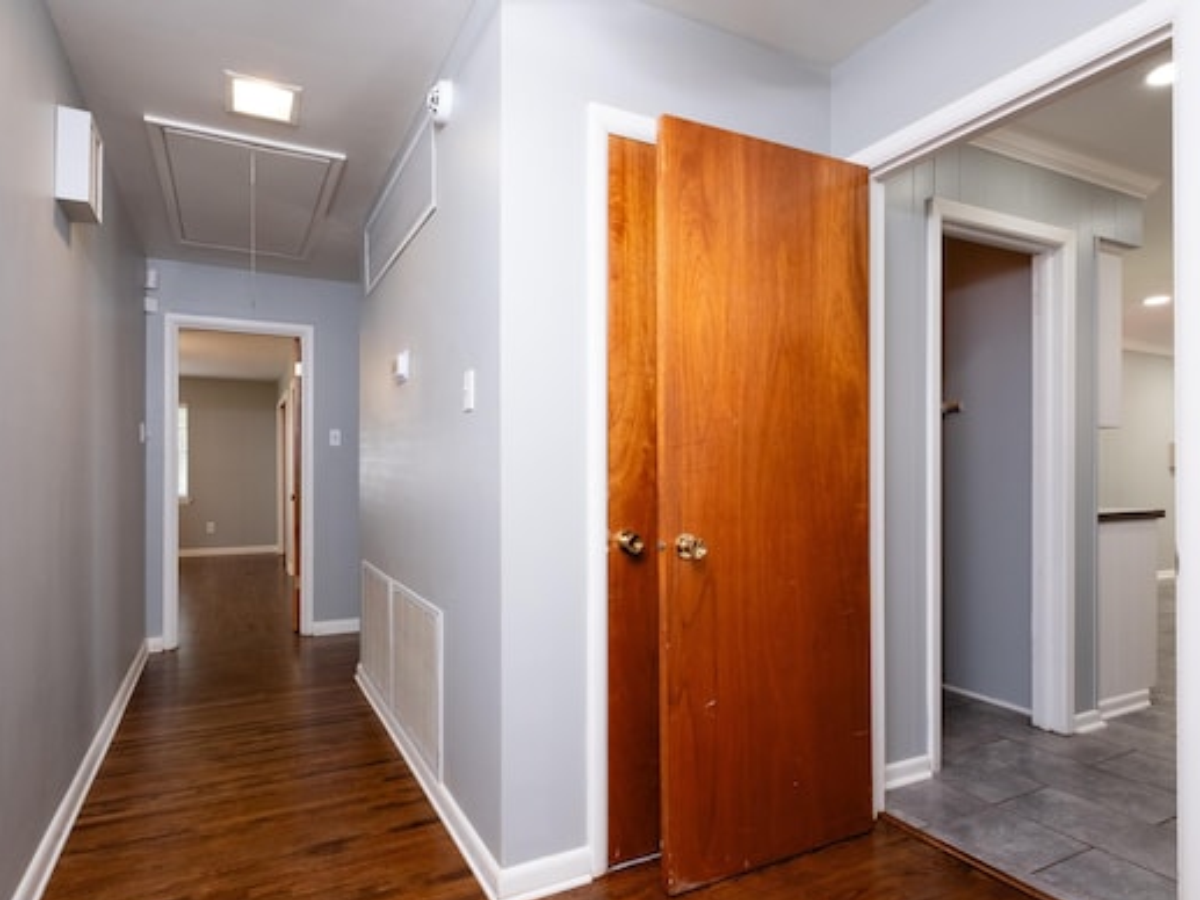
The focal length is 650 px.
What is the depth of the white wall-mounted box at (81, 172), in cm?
191.4
